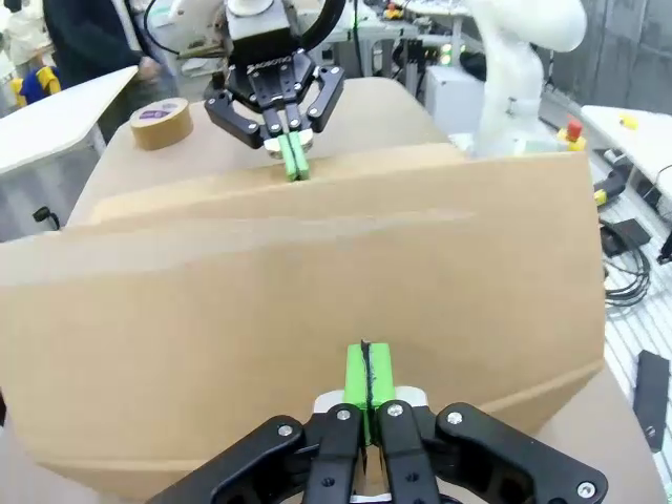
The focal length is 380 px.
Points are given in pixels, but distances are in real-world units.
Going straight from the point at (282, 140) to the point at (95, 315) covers 19.8 centimeters.
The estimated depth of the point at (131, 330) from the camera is 14.8 centimeters.
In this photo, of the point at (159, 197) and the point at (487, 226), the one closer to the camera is the point at (487, 226).
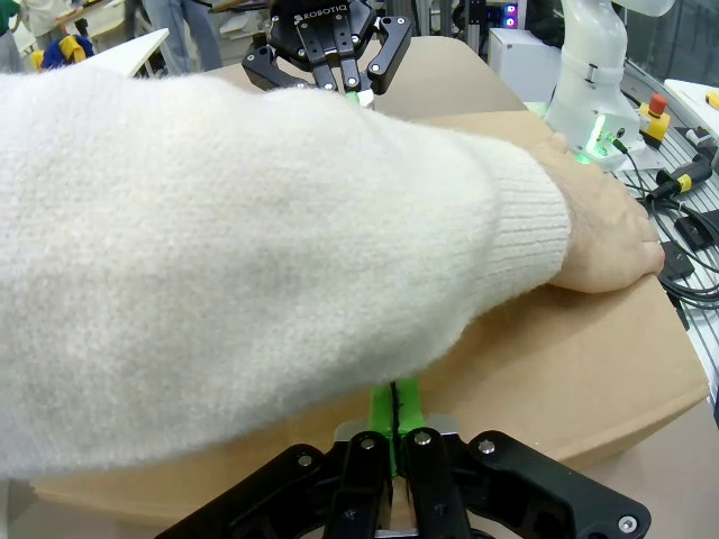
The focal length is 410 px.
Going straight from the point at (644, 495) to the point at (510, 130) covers 28.2 centimeters.
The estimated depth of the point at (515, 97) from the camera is 50.3 centimeters.
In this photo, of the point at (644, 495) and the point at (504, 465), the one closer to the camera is the point at (504, 465).
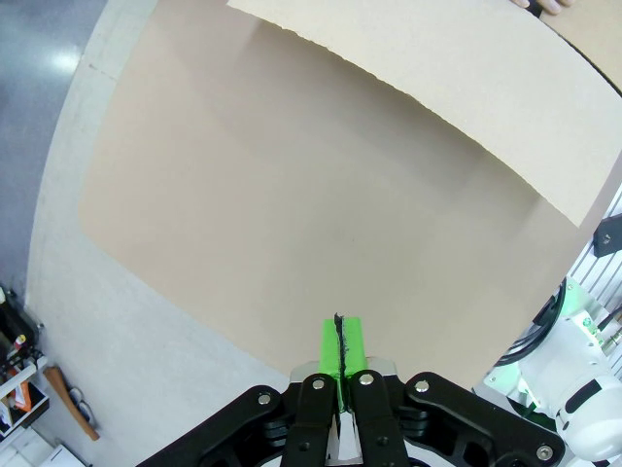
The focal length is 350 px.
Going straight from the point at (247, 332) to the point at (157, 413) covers 177.8 centimeters.
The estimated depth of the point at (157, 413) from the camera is 174.2 centimeters.
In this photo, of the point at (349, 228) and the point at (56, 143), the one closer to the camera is the point at (349, 228).
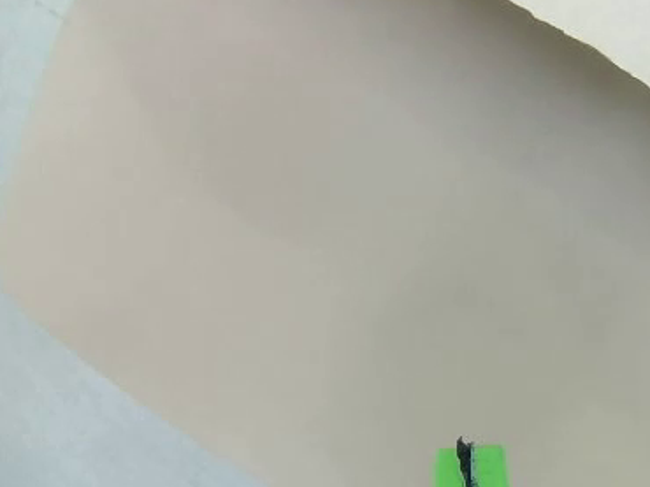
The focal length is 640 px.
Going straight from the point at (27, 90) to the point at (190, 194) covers 135.7 centimeters.
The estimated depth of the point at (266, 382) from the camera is 42.4 centimeters.
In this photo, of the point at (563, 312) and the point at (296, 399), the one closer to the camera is the point at (563, 312).
